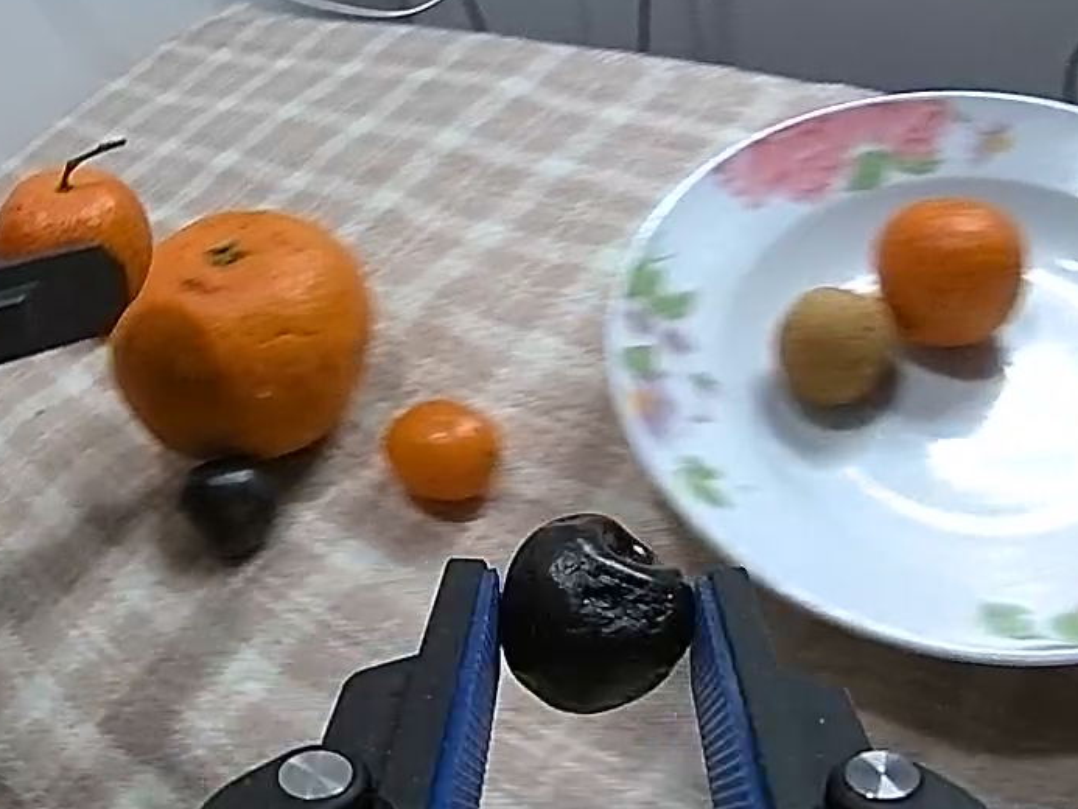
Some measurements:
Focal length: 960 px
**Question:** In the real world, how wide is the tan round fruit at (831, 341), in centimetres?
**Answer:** Approximately 3 centimetres

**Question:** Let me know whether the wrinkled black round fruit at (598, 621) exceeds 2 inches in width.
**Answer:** No

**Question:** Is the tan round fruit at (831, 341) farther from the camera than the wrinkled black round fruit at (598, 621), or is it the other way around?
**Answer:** The tan round fruit

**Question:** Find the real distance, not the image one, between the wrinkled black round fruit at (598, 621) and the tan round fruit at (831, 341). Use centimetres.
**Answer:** Approximately 12 centimetres

